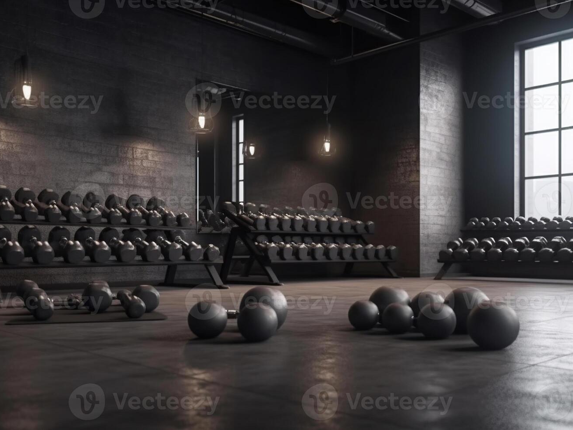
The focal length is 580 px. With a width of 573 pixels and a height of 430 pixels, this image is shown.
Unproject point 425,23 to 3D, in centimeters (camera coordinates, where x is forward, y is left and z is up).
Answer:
(970, -232, 320)

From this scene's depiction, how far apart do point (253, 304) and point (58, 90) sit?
5388mm

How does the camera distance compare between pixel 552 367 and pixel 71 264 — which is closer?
pixel 552 367

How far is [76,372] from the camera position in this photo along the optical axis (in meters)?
2.16

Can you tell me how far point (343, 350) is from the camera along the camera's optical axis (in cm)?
264

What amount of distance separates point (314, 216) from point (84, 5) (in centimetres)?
429

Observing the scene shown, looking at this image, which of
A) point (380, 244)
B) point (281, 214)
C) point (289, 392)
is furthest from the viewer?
point (380, 244)

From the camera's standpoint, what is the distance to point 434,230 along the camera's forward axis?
9.92m

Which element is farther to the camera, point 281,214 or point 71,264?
point 281,214

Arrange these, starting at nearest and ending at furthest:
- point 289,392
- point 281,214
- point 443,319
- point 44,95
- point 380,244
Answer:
point 289,392
point 443,319
point 44,95
point 281,214
point 380,244

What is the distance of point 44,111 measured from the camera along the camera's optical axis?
277 inches

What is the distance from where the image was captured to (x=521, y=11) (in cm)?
764

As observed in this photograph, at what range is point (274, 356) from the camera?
247cm

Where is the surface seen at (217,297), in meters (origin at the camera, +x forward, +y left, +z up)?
(5.47, 0.65, -0.77)

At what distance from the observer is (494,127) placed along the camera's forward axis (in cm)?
1025

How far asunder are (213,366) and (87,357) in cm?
58

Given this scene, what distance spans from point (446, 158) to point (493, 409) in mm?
9008

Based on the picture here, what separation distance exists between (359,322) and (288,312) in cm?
108

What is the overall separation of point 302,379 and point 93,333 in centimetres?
156

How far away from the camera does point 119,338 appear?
298cm

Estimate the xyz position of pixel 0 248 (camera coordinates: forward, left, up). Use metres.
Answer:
(5.39, 2.62, -0.31)

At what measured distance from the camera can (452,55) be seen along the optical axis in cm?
1040

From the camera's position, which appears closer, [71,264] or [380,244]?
[71,264]
